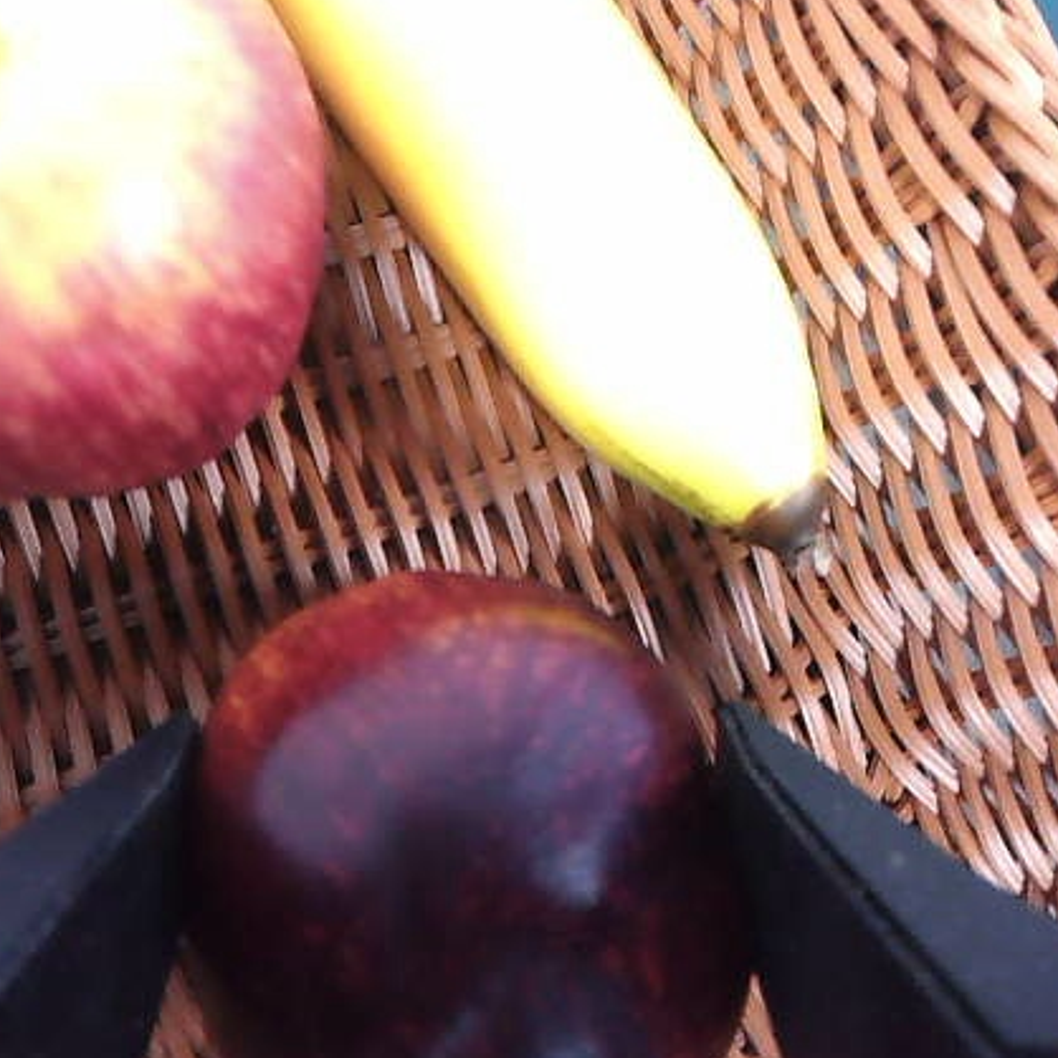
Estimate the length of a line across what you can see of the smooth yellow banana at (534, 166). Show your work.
Real size ≈ 3.7 cm
Endpoints: (423, 242), (664, 79)
Size in the image = √((664 - 423)² + (242 - 79)²) = 291 px
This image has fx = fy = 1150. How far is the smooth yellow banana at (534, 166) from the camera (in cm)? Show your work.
Depth = focal length × real size / size in the image = 1150 × 3.7 / 291 = 14.6 cm
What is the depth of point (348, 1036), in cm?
9.4
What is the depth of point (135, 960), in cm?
9.9
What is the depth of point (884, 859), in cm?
8.8
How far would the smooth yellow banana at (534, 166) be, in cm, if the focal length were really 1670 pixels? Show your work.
Depth = focal length × real size / size in the image = 1670 × 3.7 / 291 = 21.2 cm
